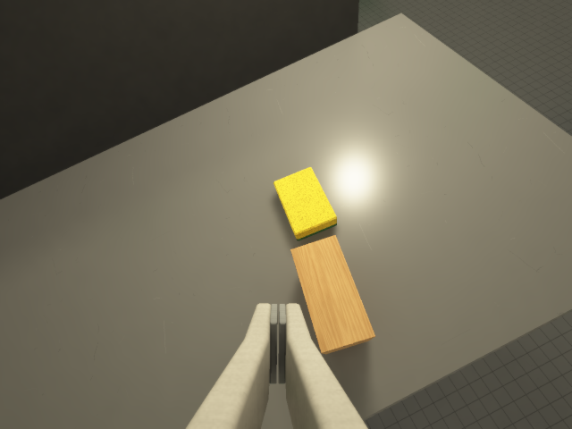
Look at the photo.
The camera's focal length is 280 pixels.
Input: how far away is the block near (332,296) from the camera in this shot
Output: 28.8 cm
Input: how far away is the spot at (206,185) from the camera in this shot
Output: 48.7 cm
Input: how far away is the sponge near (305,204) from the camera in this shot
Output: 40.5 cm
Input: how far away is the spot at (413,379) from the camera in this shot
Output: 31.1 cm
Input: how far away is the spot at (562,116) from the camera in this shot
Output: 128.7 cm
Input: how far away is the spot at (40,234) from the camera in this shot
Output: 50.5 cm
Input: dist the spot at (206,185) to the block near (332,296)?
Output: 30.4 cm
